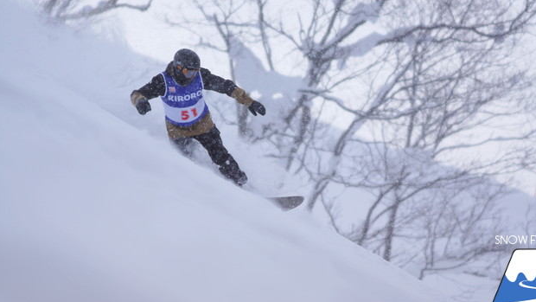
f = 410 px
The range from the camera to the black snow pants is 4.4 m.
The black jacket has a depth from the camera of 4.2 m.
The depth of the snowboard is 4.5 m.
